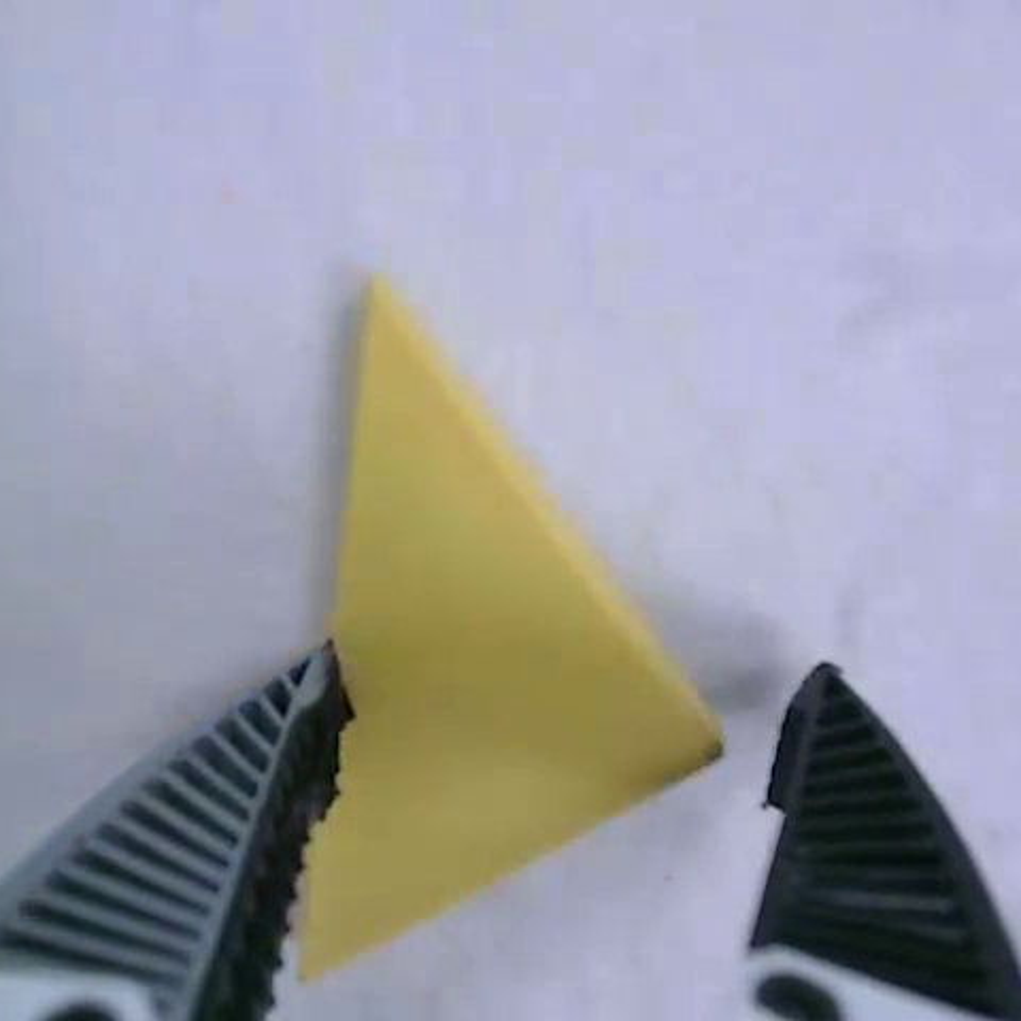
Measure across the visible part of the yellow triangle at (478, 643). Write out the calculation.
Physical span ≈ 4.2 cm
Opposite edges: (334, 629), (671, 663)
Span in the image = √((671 − 334)² + (663 − 629)²) = 339 px
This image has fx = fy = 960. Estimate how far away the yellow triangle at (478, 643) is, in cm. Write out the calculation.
Distance from the camera = focal length × physical span ÷ span in the image = 960 × 4.2 ÷ 339 = 11.9 cm
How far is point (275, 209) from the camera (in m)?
0.113
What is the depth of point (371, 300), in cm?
11.3
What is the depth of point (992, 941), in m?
0.079
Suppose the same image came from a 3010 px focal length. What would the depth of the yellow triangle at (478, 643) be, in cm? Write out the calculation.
Distance from the camera = focal length × physical span ÷ span in the image = 3010 × 4.2 ÷ 339 = 37.3 cm
